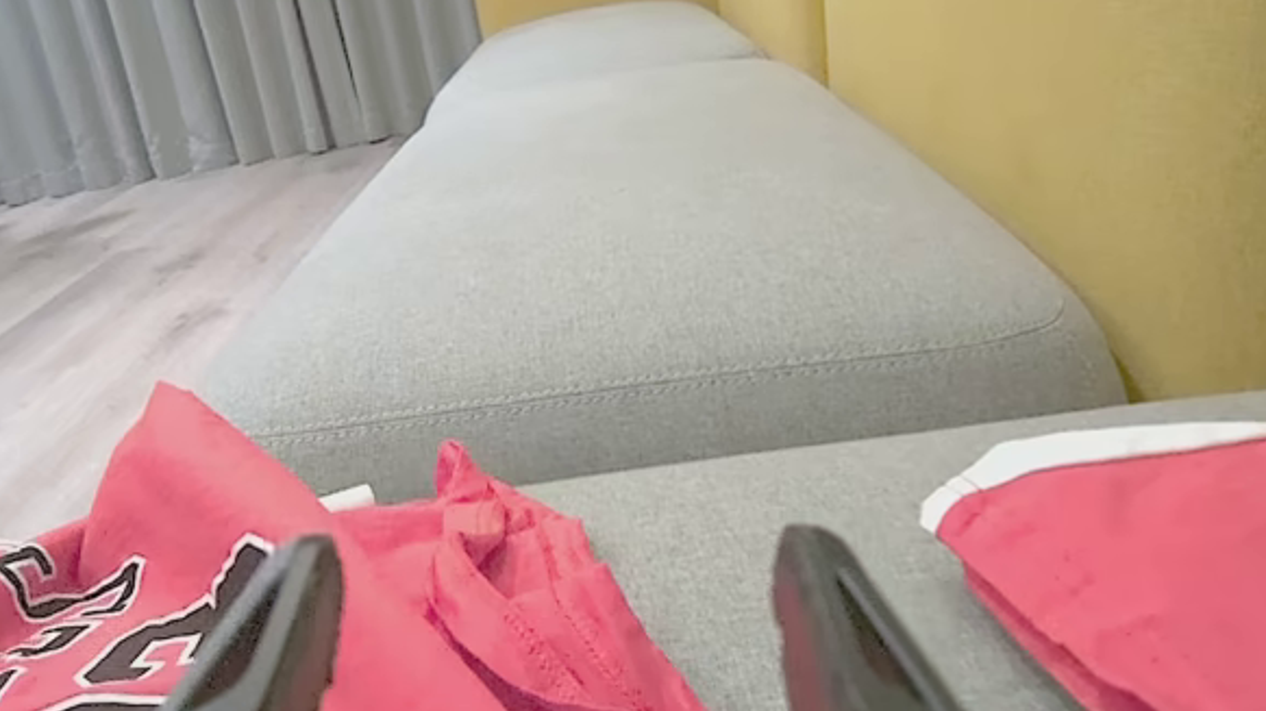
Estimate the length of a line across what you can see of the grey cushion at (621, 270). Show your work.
Actual size ≈ 48.7 cm
Edges: (253, 319), (993, 222)
Apparent size = sqrt((993 - 253)^2 + (319 - 222)^2) = 746 px
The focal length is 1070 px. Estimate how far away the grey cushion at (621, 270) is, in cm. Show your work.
Distance = focal length * actual size / apparent size = 1070 * 48.7 / 746 = 69.9 cm
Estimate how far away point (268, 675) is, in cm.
8.8
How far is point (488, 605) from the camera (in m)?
0.269
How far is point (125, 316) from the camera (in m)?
2.113
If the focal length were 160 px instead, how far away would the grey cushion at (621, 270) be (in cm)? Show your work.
Distance = focal length * actual size / apparent size = 160 * 48.7 / 746 = 10.4 cm
